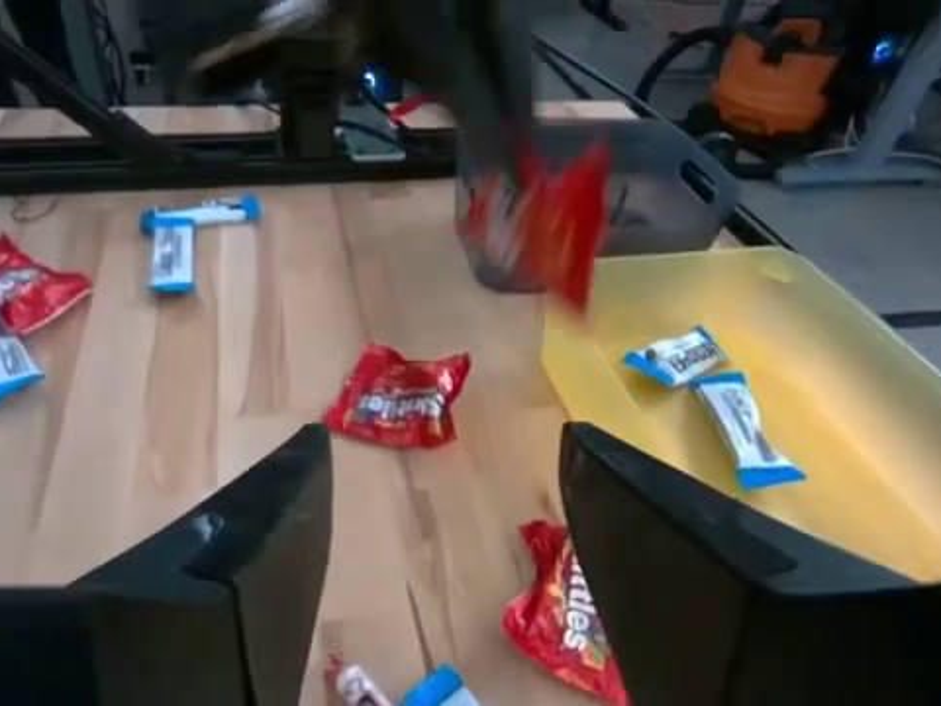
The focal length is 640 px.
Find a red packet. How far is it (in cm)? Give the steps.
Pixel: (391, 408)
Edge pixels: (343, 390), (452, 402)
Size in the image = sqrt((452 - 343)**2 + (402 - 390)**2) = 110 px
Real size ~ 6.7 cm
Depth = focal length * real size / size in the image = 640 * 6.7 / 110 = 39.0 cm
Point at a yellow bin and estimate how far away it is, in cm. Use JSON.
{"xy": [912, 493], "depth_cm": 36.0}
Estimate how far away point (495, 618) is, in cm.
29.4
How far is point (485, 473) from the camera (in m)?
0.355
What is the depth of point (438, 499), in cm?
34.1
